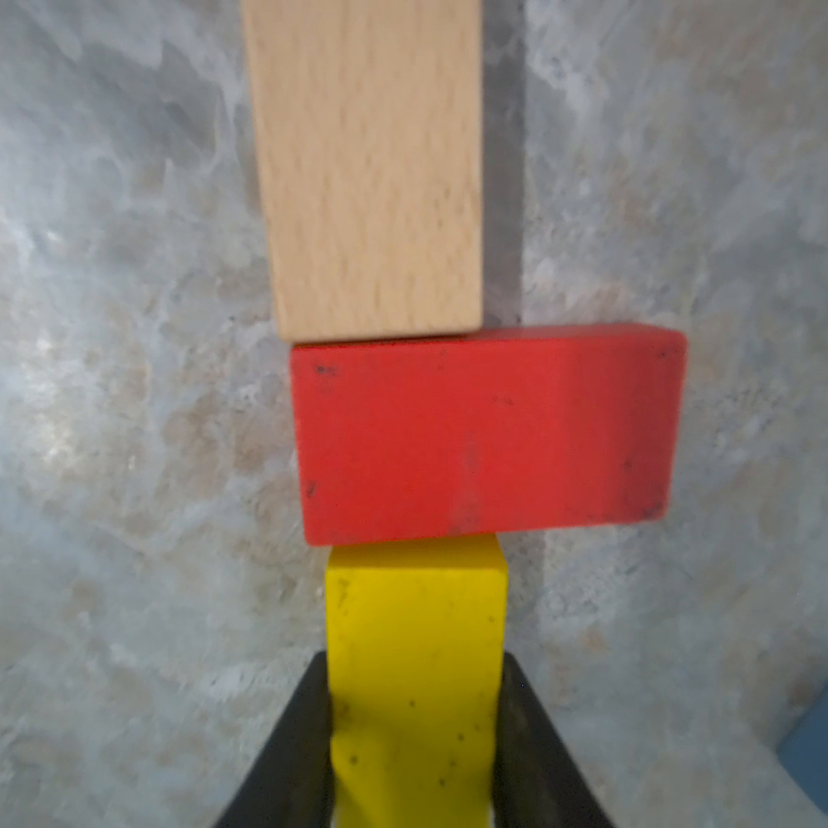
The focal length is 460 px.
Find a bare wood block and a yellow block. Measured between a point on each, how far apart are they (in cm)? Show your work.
Bare wood block: pixel (362, 70), depth ≈ 5.9 cm
Yellow block: pixel (417, 596), depth ≈ 7.6 cm
Difference across the image ≈ 6.9 cm
Depth difference = 7.6 - 5.9 = 1.7 cm
Total distance = √(difference across the image² + depth difference²) = √(6.9² + 1.7²) = 7.1 cm
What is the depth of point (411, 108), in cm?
6.1
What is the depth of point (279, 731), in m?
0.072
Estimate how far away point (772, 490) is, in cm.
10.0
